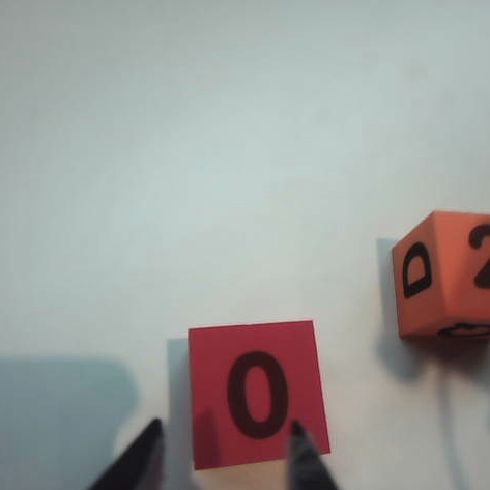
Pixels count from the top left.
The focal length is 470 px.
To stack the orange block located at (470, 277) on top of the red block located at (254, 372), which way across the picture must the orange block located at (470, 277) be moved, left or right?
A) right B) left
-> B
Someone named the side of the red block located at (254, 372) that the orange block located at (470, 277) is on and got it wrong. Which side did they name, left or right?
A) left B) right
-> A
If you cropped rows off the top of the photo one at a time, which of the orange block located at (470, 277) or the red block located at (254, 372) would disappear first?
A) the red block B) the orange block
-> B
